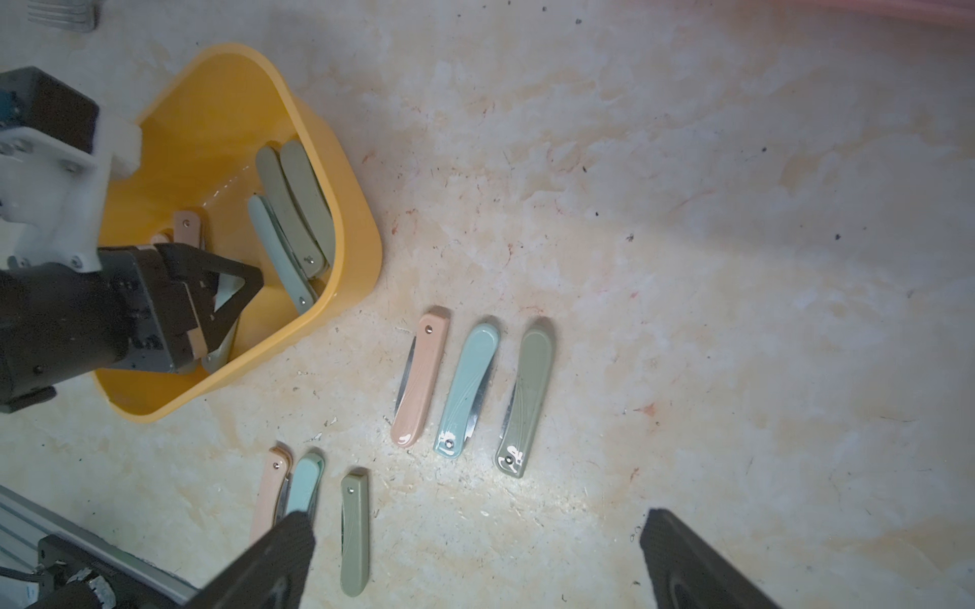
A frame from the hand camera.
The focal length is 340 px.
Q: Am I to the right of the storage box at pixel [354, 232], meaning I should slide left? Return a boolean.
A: True
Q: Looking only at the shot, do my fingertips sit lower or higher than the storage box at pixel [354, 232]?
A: In the shot, the fingertips appear lower than the storage box at pixel [354, 232].
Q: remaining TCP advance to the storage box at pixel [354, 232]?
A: Still 5.6 in.
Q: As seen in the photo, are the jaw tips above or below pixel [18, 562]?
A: The jaw tips appear above pixel [18, 562] in the photo.
